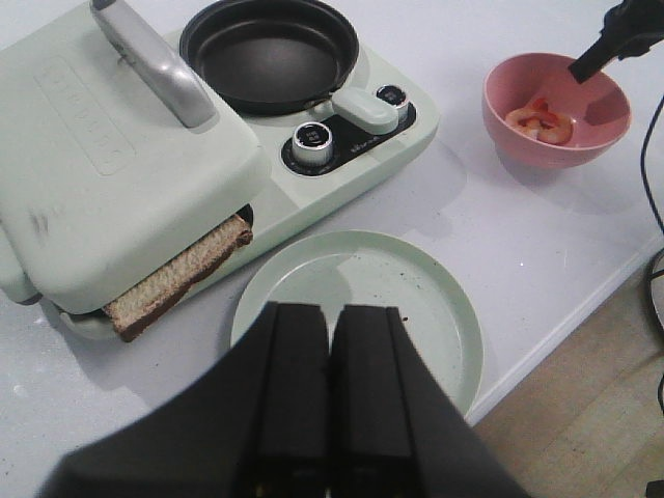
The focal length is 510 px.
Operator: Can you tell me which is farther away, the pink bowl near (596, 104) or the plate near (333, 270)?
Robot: The pink bowl is further away.
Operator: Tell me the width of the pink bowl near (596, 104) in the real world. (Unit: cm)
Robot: I'd say 14 cm.
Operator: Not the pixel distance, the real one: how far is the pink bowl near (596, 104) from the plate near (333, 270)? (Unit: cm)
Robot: About 32 cm.
